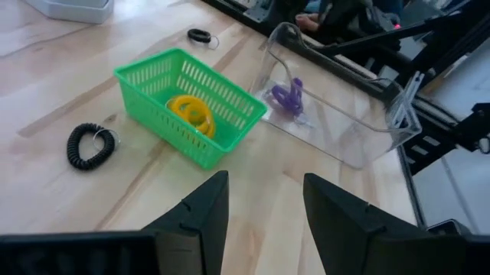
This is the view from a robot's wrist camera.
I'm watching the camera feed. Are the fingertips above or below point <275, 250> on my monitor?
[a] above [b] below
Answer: [a] above
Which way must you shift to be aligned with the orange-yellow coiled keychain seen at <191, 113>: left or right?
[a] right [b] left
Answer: [b] left
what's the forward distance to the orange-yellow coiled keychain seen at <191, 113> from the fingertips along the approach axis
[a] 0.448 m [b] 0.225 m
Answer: [b] 0.225 m
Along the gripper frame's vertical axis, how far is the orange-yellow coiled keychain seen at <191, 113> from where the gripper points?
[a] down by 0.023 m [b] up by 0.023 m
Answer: [a] down by 0.023 m
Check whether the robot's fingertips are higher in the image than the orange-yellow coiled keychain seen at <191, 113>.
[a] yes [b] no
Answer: [b] no
